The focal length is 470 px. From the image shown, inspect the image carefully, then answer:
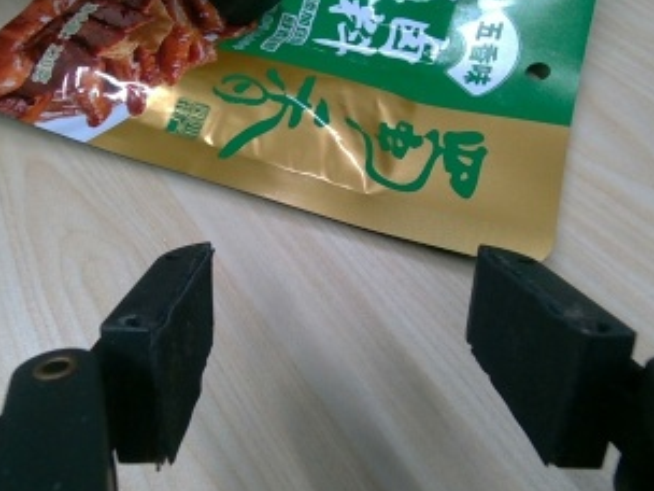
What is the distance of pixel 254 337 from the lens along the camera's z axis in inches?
5.31

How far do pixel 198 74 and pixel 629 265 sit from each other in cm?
15.8

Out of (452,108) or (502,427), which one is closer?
(502,427)

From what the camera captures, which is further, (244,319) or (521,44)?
(521,44)

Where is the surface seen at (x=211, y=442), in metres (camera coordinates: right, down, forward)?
(-0.030, 0.052, 0.121)

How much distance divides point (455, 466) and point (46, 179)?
162 mm

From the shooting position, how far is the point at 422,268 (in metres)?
0.145

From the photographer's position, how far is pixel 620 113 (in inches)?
6.83

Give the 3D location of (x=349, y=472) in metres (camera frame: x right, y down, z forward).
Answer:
(0.005, 0.057, 0.118)

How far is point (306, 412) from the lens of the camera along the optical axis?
125mm

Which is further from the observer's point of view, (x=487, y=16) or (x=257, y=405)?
(x=487, y=16)

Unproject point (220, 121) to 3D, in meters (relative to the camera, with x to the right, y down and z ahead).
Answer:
(-0.038, -0.044, 0.165)

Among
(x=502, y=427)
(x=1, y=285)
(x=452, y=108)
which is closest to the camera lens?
(x=502, y=427)

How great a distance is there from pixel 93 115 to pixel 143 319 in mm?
133

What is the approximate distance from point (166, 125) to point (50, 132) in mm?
50

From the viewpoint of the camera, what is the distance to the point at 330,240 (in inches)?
5.90

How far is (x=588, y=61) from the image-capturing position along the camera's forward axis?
0.186 m

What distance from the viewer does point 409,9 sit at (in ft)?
0.625

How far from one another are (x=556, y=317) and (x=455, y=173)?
9.2cm

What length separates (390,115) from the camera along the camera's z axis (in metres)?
0.168

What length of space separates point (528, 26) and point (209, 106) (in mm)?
126

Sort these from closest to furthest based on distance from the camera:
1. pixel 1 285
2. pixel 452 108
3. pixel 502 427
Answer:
pixel 502 427, pixel 1 285, pixel 452 108

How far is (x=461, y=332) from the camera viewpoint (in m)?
0.135
